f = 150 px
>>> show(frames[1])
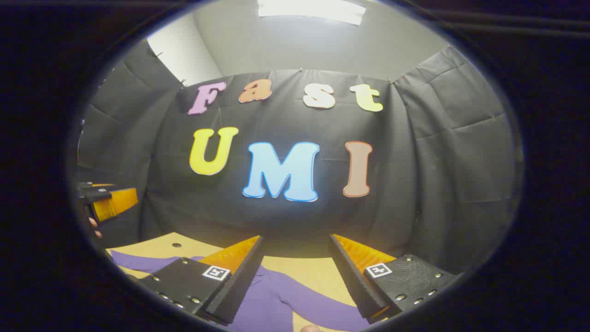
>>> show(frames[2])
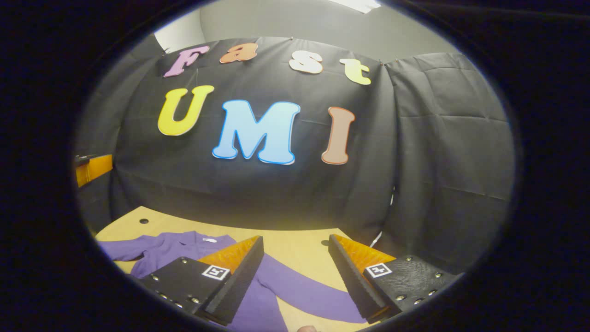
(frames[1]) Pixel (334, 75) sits 85.2cm from the camera.
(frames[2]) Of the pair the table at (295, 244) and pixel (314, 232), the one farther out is pixel (314, 232).
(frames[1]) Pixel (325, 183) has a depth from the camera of 67.0cm.
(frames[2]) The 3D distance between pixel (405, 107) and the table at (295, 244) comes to 98.5cm.
